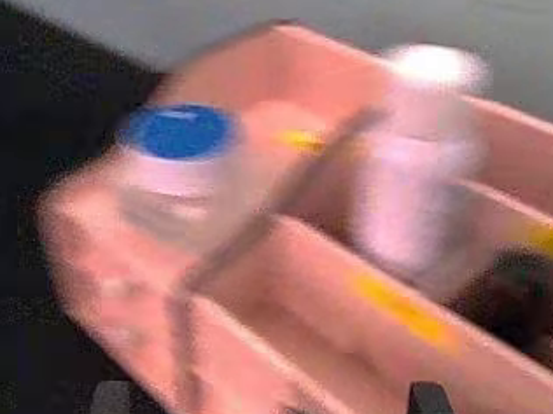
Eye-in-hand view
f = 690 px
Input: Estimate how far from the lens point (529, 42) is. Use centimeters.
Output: 41.8 centimeters
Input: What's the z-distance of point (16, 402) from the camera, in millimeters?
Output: 370 millimeters
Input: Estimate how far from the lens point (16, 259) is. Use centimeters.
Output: 46.1 centimeters
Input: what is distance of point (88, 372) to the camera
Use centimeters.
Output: 38.7 centimeters
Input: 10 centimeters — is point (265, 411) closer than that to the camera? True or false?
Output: False
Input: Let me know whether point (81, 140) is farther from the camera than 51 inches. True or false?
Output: False
